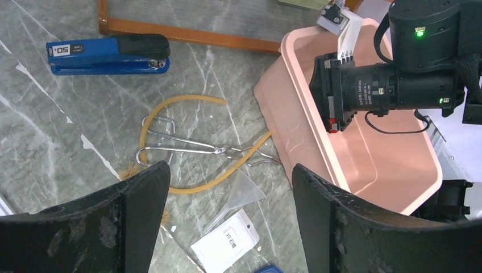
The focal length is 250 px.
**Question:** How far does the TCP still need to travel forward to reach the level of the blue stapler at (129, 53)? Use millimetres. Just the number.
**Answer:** 201

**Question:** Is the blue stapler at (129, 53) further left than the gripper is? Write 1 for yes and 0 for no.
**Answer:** 1

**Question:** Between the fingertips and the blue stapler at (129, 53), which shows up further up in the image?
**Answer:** the blue stapler at (129, 53)

